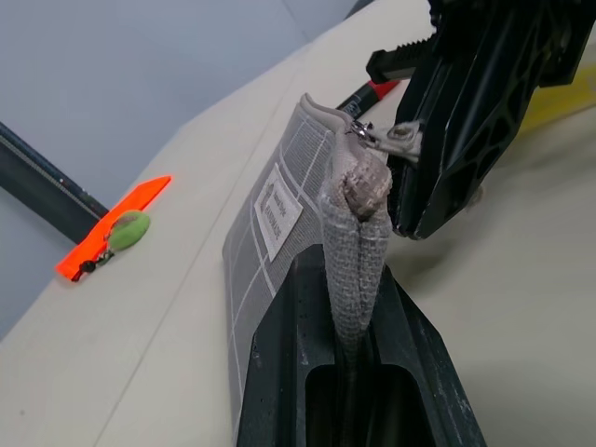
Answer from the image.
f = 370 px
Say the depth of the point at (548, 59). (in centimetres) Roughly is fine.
11 centimetres or so.
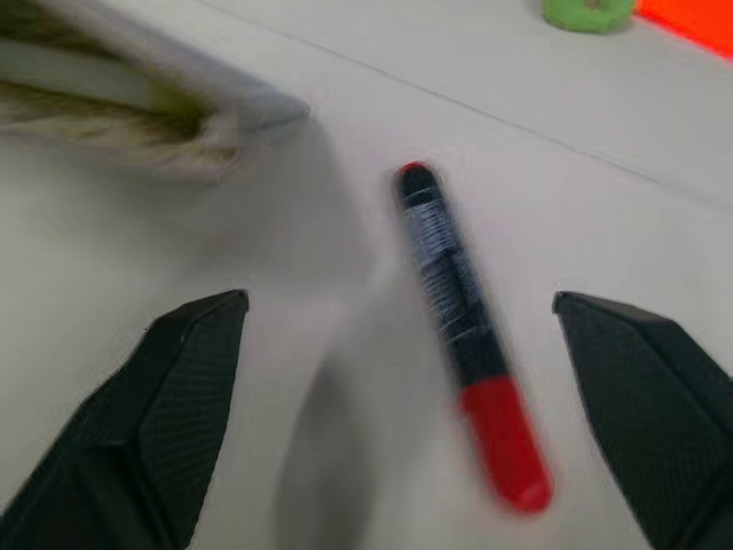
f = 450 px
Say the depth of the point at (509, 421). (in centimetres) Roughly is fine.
13 centimetres or so.
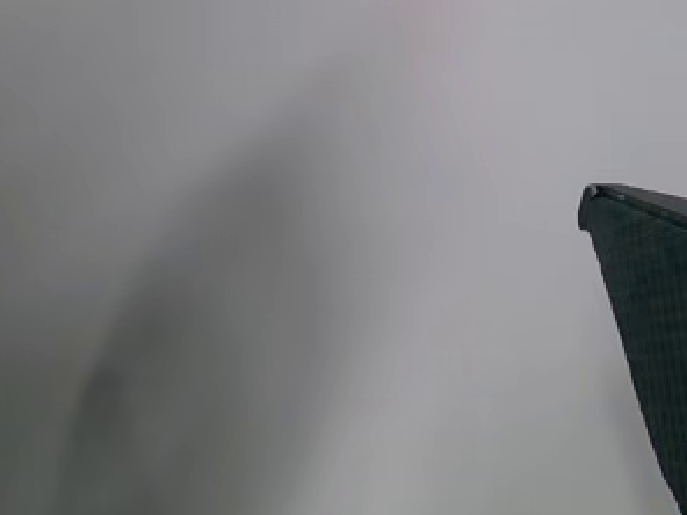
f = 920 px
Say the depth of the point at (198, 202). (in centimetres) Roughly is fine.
15 centimetres or so.
